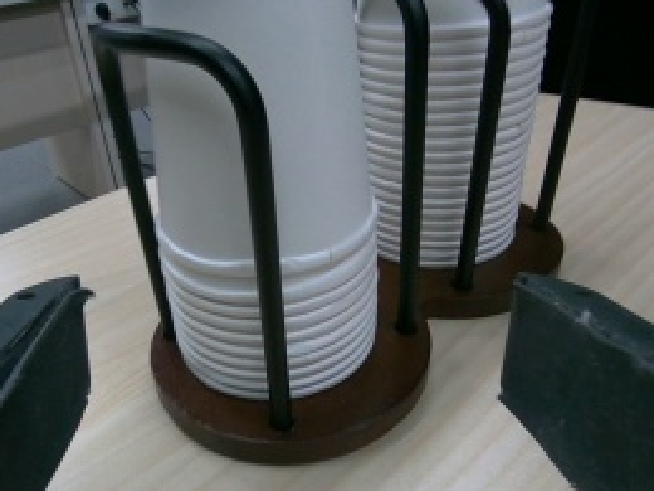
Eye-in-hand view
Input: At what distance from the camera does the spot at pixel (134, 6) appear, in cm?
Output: 135.0
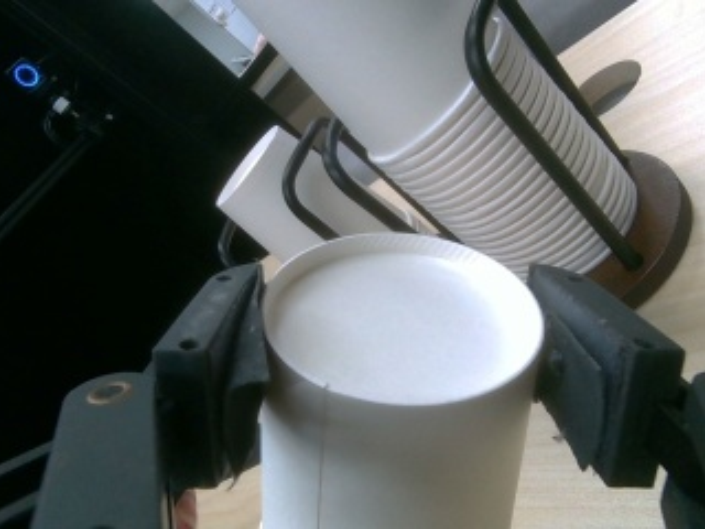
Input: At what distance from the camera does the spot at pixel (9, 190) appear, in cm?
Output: 130.3
